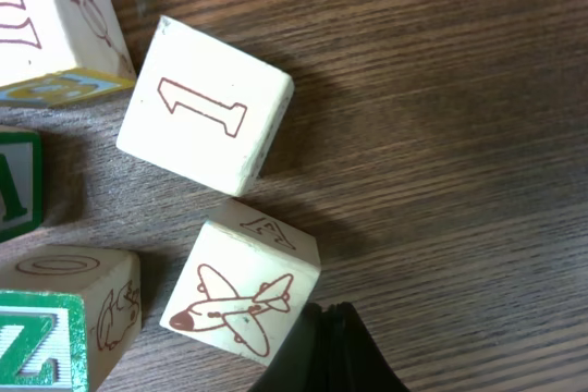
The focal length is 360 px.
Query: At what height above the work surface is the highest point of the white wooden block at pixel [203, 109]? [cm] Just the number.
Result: 3.0
